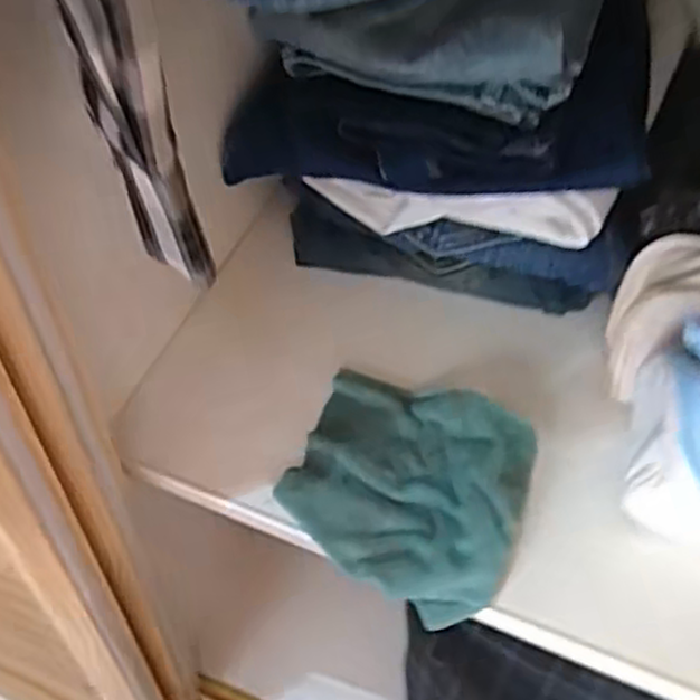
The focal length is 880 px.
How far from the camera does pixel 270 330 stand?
0.668m

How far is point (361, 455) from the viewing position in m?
0.585

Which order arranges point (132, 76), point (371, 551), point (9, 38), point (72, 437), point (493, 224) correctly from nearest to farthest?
1. point (132, 76)
2. point (9, 38)
3. point (72, 437)
4. point (371, 551)
5. point (493, 224)

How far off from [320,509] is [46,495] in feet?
0.562

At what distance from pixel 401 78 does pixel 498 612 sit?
1.130 ft

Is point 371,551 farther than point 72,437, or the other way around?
point 371,551

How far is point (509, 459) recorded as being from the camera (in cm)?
57.1

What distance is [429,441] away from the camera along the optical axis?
1.954 ft

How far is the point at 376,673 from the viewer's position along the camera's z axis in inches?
36.09

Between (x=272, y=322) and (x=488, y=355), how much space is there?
0.164m

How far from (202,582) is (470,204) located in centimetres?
52.8

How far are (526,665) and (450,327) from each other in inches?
10.20

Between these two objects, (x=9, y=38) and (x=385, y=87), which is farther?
(x=385, y=87)

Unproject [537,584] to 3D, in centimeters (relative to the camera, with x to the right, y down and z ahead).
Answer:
(11.4, 14.3, 54.6)

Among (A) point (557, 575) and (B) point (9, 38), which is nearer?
(B) point (9, 38)

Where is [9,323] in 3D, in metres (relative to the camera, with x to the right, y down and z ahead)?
(-0.160, -0.012, 0.408)

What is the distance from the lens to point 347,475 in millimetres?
577

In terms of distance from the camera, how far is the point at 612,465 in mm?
606

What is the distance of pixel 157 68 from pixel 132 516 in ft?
1.267

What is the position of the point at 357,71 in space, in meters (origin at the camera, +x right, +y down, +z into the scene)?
(0.005, -0.188, 0.588)

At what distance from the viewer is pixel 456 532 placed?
0.537 metres

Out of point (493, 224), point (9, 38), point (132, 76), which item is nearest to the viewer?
point (132, 76)

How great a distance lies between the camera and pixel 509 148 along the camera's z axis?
1.874 feet
